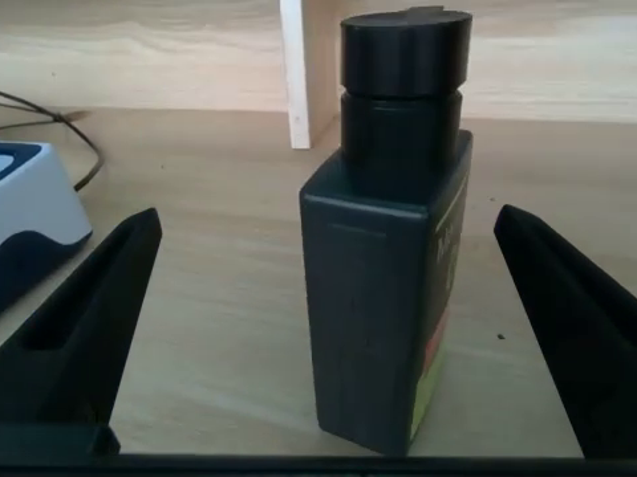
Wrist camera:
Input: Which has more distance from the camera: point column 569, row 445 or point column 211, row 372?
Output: Point column 211, row 372.
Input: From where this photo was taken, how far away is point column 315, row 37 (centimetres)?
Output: 37.9 cm.
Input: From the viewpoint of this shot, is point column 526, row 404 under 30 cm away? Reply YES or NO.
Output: YES.
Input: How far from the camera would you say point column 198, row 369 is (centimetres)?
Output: 19.2 cm.
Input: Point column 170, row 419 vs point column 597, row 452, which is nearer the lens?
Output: Point column 597, row 452.
